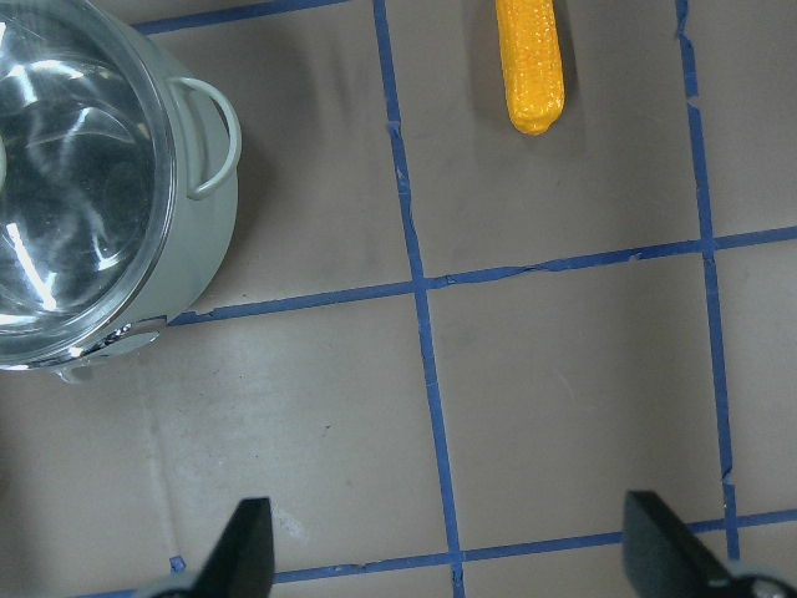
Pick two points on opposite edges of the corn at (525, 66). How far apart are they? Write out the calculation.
Real size ~ 4.4 cm
Opposite edges: (502, 69), (563, 63)
Apparent size = sqrt((563 - 502)**2 + (69 - 63)**2) = 61 px
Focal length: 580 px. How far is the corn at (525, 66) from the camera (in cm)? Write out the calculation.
Distance = focal length * real size / apparent size = 580 * 4.4 / 61 = 41.8 cm
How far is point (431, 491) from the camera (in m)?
0.492
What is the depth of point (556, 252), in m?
0.470
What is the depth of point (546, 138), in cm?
46.2
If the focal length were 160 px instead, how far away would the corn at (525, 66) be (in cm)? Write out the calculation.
Distance = focal length * real size / apparent size = 160 * 4.4 / 61 = 11.5 cm
